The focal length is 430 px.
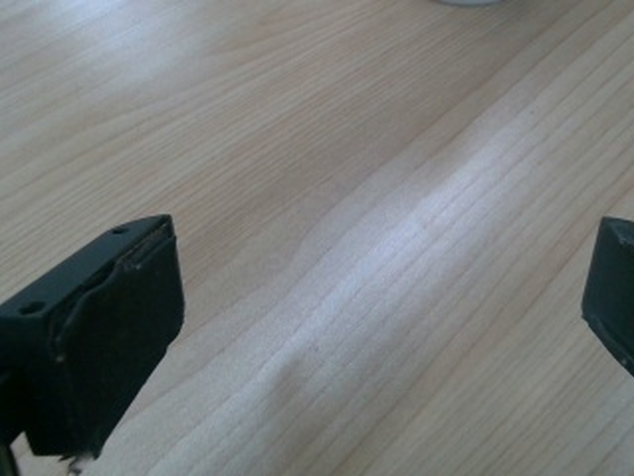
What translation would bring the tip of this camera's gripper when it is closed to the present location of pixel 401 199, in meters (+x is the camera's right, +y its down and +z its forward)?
(0.012, -0.017, 0.053)

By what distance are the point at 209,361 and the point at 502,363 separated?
0.096 meters

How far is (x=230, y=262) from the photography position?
0.528ft

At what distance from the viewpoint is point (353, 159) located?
0.174 meters

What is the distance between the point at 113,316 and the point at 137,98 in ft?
0.519

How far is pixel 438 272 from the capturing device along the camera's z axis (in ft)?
0.487

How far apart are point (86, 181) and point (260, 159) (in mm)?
73

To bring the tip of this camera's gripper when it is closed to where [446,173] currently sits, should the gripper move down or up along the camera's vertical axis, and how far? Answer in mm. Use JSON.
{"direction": "up", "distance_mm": 27}

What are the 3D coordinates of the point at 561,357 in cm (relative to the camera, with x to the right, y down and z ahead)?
(7.8, 3.8, 13.0)

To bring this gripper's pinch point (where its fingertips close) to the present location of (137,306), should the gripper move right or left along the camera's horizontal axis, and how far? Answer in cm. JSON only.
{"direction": "left", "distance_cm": 5.3}

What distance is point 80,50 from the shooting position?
0.735 feet

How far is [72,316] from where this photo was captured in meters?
0.067

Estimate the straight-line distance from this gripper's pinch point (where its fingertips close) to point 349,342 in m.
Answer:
0.047

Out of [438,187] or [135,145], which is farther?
[135,145]

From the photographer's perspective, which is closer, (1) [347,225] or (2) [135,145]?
(1) [347,225]

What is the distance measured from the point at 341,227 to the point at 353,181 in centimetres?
2.1

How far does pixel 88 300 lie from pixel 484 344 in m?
0.114

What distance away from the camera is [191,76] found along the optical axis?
20.6 cm

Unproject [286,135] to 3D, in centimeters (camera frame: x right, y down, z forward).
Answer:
(-1.2, -4.3, 18.4)

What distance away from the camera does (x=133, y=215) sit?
0.578 feet

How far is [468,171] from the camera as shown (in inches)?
6.48

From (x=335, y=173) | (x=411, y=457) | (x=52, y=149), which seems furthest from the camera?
(x=52, y=149)

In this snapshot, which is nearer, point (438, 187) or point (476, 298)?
point (476, 298)

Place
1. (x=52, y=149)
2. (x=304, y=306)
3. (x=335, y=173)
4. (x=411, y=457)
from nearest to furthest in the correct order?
(x=411, y=457)
(x=304, y=306)
(x=335, y=173)
(x=52, y=149)

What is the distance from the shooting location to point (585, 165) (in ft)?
0.521

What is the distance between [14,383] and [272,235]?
0.105 m

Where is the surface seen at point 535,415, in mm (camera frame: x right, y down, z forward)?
(67, 54, 124)
